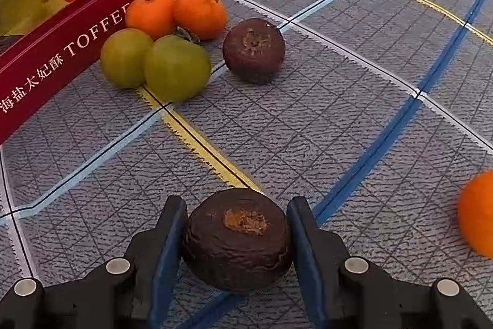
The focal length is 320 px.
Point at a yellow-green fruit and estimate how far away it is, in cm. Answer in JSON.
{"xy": [176, 65], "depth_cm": 16.0}
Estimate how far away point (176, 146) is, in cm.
16.1
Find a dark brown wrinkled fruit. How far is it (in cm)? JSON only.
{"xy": [236, 238], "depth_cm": 9.3}
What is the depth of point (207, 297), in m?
0.113
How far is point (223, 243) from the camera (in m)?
0.092
